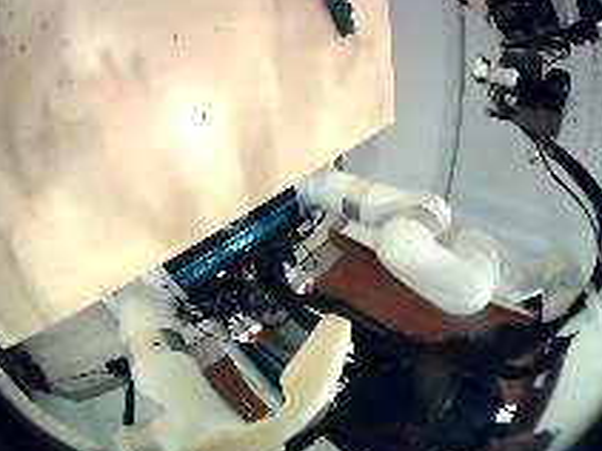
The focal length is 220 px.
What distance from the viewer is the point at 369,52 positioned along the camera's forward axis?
410 millimetres

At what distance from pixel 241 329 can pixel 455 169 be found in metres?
1.19

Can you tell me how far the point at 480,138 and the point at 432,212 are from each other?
2.783 feet

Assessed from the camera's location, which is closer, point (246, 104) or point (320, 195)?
point (246, 104)

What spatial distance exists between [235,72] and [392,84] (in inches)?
20.93

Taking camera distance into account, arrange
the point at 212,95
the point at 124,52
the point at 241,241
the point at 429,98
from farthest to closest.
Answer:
1. the point at 429,98
2. the point at 241,241
3. the point at 212,95
4. the point at 124,52

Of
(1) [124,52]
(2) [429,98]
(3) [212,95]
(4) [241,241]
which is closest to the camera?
(1) [124,52]

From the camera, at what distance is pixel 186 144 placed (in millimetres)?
258

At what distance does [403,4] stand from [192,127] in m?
1.09

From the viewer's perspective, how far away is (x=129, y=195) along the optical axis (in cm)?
23.9

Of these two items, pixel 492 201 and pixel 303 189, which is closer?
pixel 303 189

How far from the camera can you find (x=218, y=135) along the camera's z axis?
0.28 meters

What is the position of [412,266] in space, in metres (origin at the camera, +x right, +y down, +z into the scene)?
(0.155, 0.067, 0.296)

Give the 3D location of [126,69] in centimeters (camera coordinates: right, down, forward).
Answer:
(-20.9, -15.7, 16.1)

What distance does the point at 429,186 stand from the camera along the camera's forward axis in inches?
45.71

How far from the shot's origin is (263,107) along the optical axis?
1.006ft

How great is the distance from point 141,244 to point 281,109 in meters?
0.31

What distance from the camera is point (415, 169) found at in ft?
3.81

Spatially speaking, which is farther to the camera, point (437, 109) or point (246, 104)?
point (437, 109)

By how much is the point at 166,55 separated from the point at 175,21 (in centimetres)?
4.7

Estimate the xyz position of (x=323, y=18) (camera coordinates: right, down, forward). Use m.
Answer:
(0.043, -0.386, 0.283)

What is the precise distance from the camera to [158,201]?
26.9cm

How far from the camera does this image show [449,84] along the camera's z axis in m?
0.71
